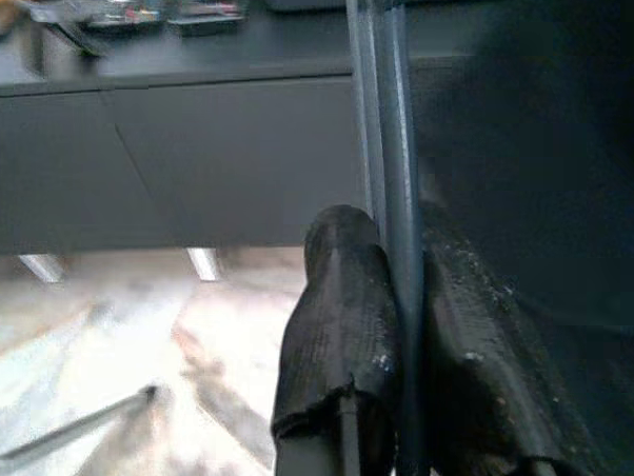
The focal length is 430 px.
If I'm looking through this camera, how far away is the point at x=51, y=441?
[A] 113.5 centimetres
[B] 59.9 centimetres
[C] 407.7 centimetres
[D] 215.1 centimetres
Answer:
[B]
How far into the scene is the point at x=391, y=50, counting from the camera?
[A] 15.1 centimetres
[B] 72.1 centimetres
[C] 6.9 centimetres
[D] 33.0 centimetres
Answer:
[C]
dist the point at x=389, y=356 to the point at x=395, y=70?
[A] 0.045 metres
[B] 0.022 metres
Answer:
[A]
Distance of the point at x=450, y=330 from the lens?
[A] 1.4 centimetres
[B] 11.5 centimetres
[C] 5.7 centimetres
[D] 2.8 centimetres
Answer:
[C]
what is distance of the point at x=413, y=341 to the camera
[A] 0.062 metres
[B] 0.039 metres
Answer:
[A]
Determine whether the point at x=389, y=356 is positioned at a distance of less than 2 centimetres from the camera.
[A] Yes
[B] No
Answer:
[B]
